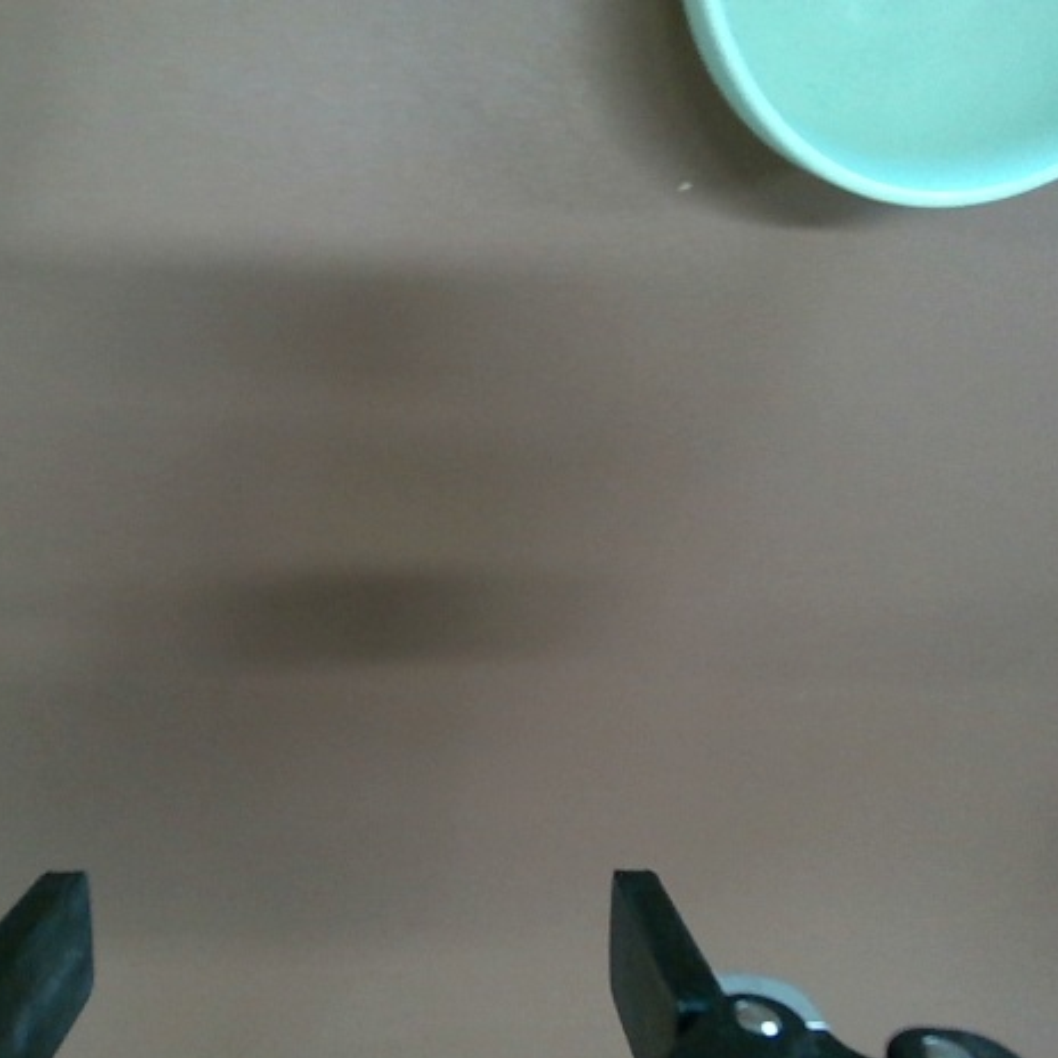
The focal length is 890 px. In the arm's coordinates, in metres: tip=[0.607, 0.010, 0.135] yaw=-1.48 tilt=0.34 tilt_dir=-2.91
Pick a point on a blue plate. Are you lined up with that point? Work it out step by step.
Blue plate: pixel (910, 101)
Where the gripper would land: (354, 574)
Offset right in the image: about 0.153 m
Offset up in the image: about 0.137 m
Image right, in the arm's axes = (cos(yaw), sin(yaw)) = (cos(-1.48), sin(-1.48)) = (0.091, -0.996)
Image up, in the arm's axes = (-sin(yaw), cos(yaw)) = (0.996, 0.091)
Move = offset right * image right + offset up * image up = 0.153 * (0.091, -0.996) + 0.137 * (0.996, 0.091) = (0.150, -0.140) m
New position = tip + move = (0.607, 0.010) + (0.150, -0.140) = (0.757, -0.130) m
Length of the move = sqrt(0.150^2 + (-0.140)^2) = 0.205 m
Lined up (within 0.02 m)? 0.205 >= 0.02, so no
